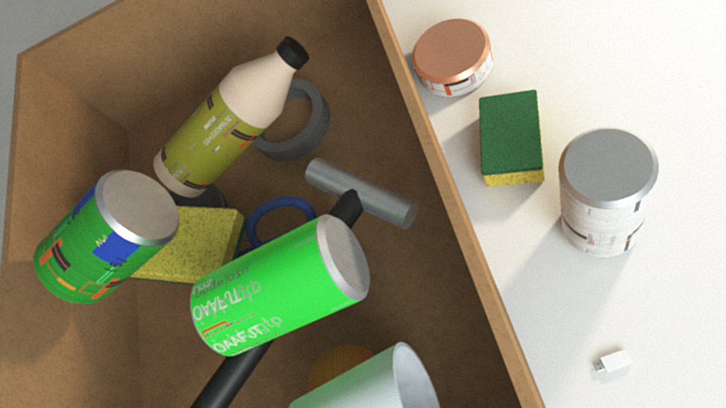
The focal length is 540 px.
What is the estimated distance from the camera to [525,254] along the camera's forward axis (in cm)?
50.1

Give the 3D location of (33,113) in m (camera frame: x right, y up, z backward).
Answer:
(-0.361, 0.099, -0.591)

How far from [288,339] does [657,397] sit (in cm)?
33.1

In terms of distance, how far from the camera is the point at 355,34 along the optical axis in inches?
26.64

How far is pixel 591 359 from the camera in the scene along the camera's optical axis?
44.8 cm

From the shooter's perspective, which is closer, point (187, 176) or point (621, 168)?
point (621, 168)

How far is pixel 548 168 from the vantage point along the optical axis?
52.5 centimetres

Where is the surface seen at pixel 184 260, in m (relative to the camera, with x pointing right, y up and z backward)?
(-0.165, -0.052, -0.497)

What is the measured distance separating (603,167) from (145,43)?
0.52m

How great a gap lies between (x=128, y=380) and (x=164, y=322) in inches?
2.74

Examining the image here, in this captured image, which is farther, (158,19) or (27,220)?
(158,19)

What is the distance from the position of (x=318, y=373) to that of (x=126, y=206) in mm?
206

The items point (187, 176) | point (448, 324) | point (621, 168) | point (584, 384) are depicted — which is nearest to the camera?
point (621, 168)

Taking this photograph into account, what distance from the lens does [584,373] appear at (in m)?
0.45

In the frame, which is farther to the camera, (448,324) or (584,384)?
(448,324)

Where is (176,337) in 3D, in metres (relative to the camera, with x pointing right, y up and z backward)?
(-0.206, -0.148, -0.593)

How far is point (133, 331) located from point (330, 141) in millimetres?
309

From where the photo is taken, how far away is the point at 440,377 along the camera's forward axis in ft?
1.58

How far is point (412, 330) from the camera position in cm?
50.6

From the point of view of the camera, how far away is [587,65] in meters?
0.55

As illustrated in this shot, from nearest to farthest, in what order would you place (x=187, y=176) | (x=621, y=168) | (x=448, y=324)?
1. (x=621, y=168)
2. (x=448, y=324)
3. (x=187, y=176)

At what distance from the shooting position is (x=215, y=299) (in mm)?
383

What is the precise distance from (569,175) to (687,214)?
0.15m
